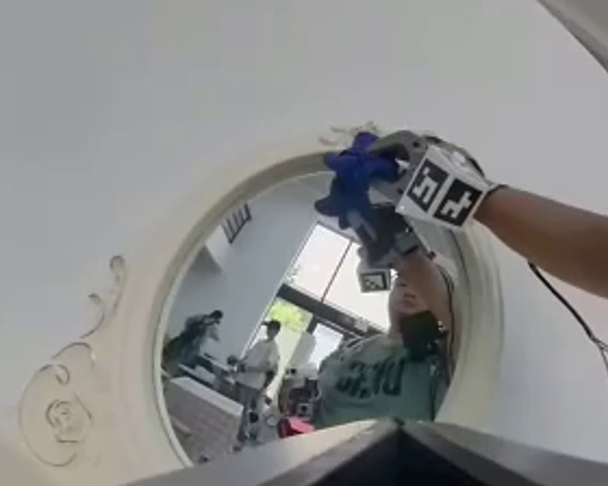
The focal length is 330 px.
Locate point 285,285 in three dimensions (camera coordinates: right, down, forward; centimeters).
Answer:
(-3.0, 6.5, 51.2)

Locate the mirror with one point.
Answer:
[272, 354]

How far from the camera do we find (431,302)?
50.3 centimetres

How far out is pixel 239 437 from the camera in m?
0.423

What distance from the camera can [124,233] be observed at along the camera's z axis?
0.477 m

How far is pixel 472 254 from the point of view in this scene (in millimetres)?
490

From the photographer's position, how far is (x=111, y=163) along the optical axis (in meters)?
0.512

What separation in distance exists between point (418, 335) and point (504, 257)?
8.63 inches

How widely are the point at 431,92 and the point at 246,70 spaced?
1.226 feet

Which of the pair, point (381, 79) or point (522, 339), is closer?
point (522, 339)

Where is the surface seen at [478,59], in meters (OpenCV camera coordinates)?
(0.421, -0.485, 0.699)

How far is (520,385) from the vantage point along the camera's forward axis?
0.433m

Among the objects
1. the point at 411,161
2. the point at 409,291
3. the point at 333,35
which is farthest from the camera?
the point at 333,35

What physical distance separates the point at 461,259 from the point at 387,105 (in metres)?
0.330

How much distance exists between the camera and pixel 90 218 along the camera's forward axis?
1.578 ft

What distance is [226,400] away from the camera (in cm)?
44.3

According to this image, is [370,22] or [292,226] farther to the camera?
[370,22]

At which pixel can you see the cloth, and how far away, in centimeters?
(350, 174), 47.4 centimeters

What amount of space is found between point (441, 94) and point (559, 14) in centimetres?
444.9
